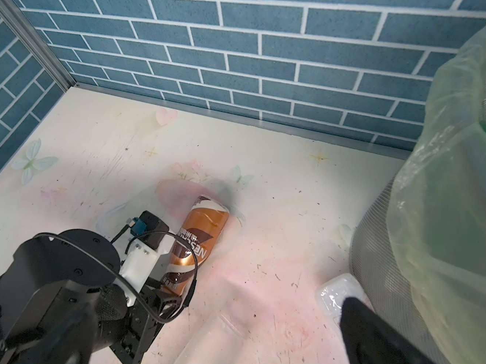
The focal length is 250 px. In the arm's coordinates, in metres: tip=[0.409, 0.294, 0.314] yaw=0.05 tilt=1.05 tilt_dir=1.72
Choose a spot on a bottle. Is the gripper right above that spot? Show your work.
Bottle: at (202, 234)
Spot straight below the gripper: (251, 332)
Error right in the image ≈ -0.058 m
Error up in the image ≈ 0.114 m
Image right, in the arm's axes = (cos(yaw), sin(yaw)) = (cos(0.05), sin(0.05)) = (0.999, 0.050)
Image up, in the arm's axes = (-sin(yaw), cos(yaw)) = (-0.050, 0.999)
Move = error right · image right + error up · image up = -0.058 · (0.999, 0.050) + 0.114 · (-0.050, 0.999) = (-0.064, 0.111) m
Goal = tip + move = (0.409, 0.294) + (-0.064, 0.111) = (0.345, 0.405) m
Length of the move = √((-0.064)² + 0.111²) = 0.128 m
Lined up (within 0.02 m)? 0.128 ≥ 0.02, so no
